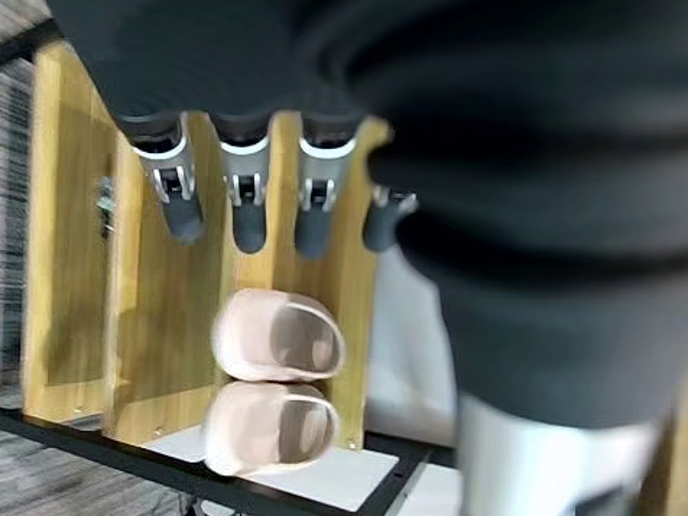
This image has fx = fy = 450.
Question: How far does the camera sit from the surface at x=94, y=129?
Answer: Around 0.679 m.

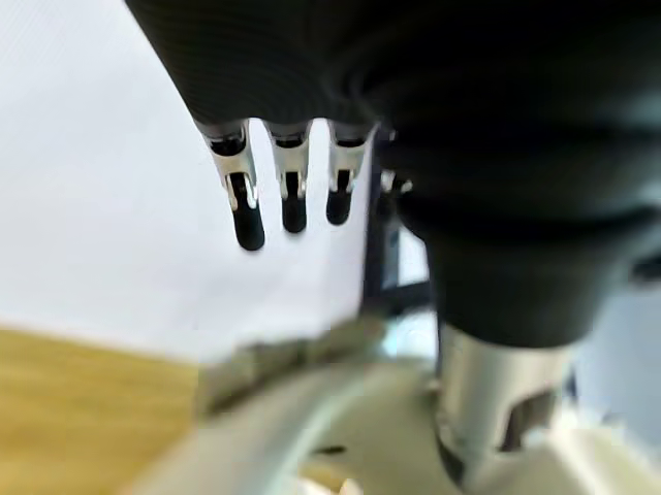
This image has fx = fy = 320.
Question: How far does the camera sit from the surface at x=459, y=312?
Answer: Around 0.068 m.

